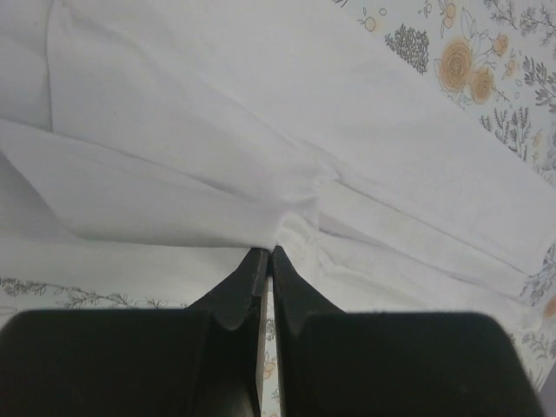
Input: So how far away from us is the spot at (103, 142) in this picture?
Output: about 18.3 centimetres
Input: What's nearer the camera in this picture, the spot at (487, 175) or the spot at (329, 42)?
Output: the spot at (329, 42)
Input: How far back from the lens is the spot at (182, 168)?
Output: about 20.5 centimetres
